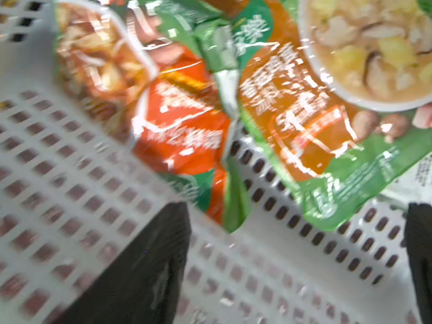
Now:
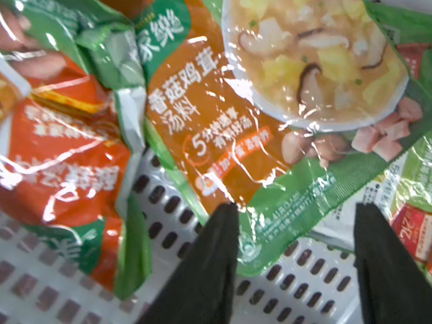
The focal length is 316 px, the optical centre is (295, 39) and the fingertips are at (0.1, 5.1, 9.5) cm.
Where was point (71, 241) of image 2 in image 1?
[191, 186]
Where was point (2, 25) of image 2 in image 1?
[140, 25]
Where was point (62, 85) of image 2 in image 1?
[181, 68]
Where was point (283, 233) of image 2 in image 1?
[355, 196]
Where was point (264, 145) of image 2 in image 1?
[336, 121]
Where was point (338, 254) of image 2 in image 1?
[400, 214]
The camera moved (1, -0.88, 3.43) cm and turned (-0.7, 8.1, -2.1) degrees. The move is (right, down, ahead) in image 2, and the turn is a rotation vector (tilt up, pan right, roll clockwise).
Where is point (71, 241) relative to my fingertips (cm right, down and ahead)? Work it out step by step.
In image 1: (191, 186)
Lens distortion: small
Corrected for the turn = (191, 186) rotated by (0.7, -8.1, 2.1) degrees = (134, 185)
Disparity in x = 134 − 71 = 63 px
Pixels from centre = 134 − 295 = -161 px
Depth = (focal length × move right − pixels from centre × move ahead) / disparity = (316 × 1 − (-161) × 3.43) / 63 = (316 − (-552.23)) / 63 = 868.23 / 63 = 13.8 cm
Right of the camera ≈ -9.8 cm
Down from the camera ≈ 8.2 cm
Offset = (right, down, depth) − fingertips = (-9.8, 8.2, 13.8) − (0.1, 5.1, 9.5) = (-9.9, 3.1, 4.3) cm
Between the fingers? no
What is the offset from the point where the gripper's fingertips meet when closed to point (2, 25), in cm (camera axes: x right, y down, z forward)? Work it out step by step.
In image 1: (140, 25)
Lens distortion: small
Corrected for the turn = (140, 25) rotated by (0.7, -8.1, 2.1) degrees = (81, 13)
Disparity in x = 81 − 2 = 79 px
Pixels from centre = 81 − 295 = -214 px
Depth = (focal length × move right − pixels from centre × move ahead) / disparity = (316 × 1 − (-214) × 3.43) / 79 = (316 − (-734.02)) / 79 = 1050.02 / 79 = 13.3 cm
Right of the camera = (x − centre x) × depth / focal length = (2 − 295) × 13.3 / 316 = -12.3 cm
Down from the camera = (y − centre y) × depth / focal length = (25 − 39) × 13.3 / 316 = -0.6 cm
Offset = (right, down, depth) − fingertips = (-12.3, -0.6, 13.3) − (0.1, 5.1, 9.5) = (-12.4, -5.7, 3.8) cm
Between the fingers? no
